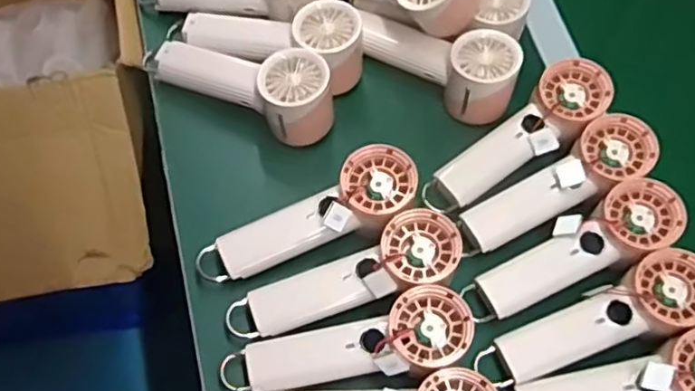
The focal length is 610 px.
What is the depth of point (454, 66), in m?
0.55
